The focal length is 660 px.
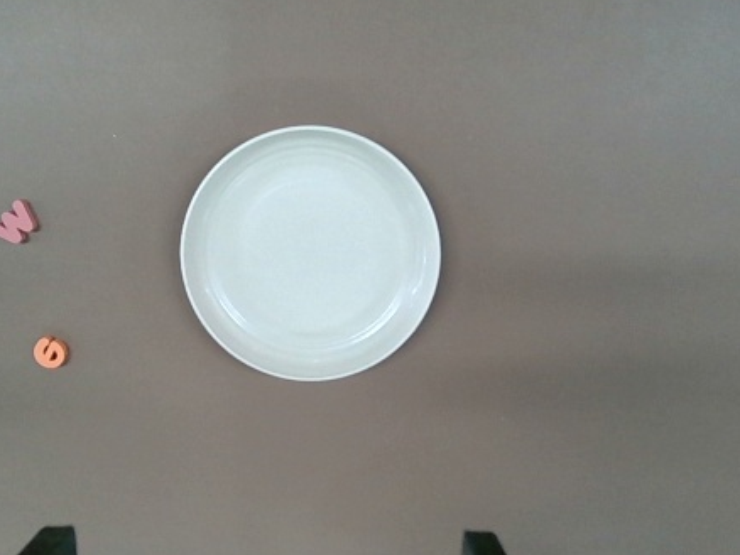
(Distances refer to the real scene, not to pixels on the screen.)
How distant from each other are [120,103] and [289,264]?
17.8 centimetres

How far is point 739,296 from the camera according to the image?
0.546 meters

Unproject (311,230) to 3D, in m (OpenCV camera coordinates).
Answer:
(-0.047, -0.037, 0.514)

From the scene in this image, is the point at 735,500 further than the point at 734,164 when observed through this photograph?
Yes

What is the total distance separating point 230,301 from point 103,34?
0.222 meters

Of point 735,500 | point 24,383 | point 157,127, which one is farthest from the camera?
point 735,500

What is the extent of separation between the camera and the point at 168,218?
1.676 feet

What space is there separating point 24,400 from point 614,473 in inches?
20.28

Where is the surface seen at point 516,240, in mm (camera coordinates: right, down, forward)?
(114, -29, 528)

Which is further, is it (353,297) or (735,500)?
(735,500)

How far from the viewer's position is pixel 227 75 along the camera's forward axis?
490 millimetres

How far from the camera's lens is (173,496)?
56.4 cm

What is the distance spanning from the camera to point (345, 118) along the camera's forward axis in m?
0.502

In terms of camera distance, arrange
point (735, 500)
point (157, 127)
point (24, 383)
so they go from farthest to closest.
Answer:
point (735, 500) > point (24, 383) > point (157, 127)

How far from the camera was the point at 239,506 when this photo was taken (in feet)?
1.866

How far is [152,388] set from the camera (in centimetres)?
54.1

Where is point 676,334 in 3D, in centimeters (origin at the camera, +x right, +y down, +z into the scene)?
(24.9, 4.8, 55.1)

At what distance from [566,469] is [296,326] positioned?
266 millimetres

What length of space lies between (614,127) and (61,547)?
0.487 m

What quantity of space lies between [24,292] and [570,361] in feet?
1.492

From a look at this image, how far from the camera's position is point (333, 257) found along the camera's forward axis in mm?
520

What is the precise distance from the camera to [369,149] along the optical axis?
0.486 m
